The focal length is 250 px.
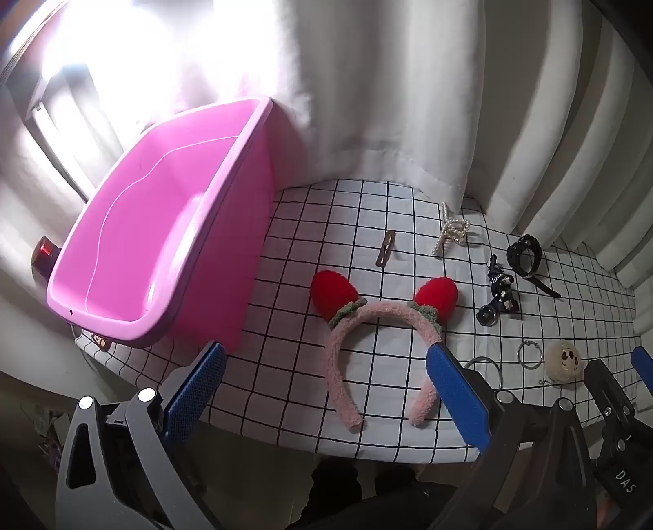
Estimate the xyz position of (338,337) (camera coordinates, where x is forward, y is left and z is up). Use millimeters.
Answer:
(284, -12, -78)

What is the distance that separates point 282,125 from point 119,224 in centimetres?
29.7

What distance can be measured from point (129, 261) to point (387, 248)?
41.7cm

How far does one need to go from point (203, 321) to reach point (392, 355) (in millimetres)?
219

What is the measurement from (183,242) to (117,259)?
248mm

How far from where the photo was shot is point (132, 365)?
0.988 ft

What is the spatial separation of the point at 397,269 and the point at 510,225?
0.745 feet

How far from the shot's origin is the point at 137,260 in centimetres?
33.3

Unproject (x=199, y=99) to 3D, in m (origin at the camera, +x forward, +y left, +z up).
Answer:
(0.323, 0.224, 0.298)

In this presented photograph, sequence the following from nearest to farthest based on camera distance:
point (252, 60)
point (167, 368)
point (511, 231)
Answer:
point (252, 60), point (167, 368), point (511, 231)

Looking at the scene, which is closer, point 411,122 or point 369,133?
point 411,122

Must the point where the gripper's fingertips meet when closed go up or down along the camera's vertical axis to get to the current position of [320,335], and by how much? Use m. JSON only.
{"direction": "down", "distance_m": 0.051}

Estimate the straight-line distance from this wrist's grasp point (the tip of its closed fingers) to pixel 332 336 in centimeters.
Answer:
16.0

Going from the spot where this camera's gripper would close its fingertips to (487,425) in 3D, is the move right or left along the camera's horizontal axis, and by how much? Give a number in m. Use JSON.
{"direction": "right", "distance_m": 0.049}

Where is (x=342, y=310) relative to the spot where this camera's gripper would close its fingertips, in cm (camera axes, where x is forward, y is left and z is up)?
(15.8, -1.7, -1.2)

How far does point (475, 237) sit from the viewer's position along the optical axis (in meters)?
0.376

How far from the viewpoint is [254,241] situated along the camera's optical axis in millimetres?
344

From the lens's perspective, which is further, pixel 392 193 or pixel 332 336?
pixel 392 193

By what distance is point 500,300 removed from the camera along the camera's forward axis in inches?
11.54

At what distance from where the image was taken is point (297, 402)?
27.3cm

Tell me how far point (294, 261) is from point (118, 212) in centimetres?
30.2

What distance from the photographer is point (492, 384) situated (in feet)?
0.829

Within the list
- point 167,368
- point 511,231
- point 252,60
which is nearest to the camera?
point 252,60

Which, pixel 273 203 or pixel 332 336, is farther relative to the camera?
pixel 273 203

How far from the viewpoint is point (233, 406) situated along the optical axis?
0.272 metres

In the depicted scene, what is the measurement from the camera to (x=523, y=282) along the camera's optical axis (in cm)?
32.4

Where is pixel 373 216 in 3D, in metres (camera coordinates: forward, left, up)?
(0.407, -0.077, 0.088)
